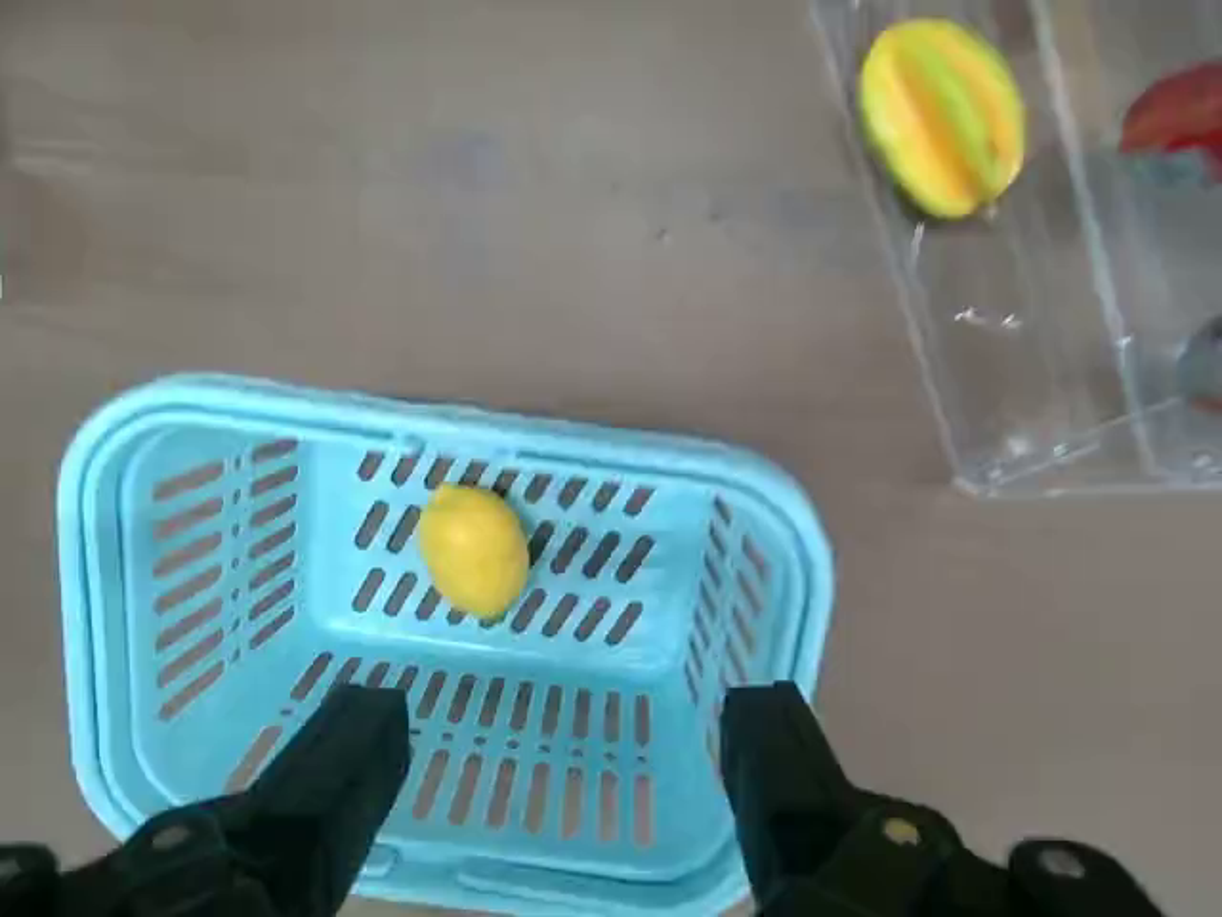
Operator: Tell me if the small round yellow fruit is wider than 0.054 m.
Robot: yes
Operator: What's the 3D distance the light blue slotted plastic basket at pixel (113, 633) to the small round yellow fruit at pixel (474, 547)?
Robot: 0.188 m
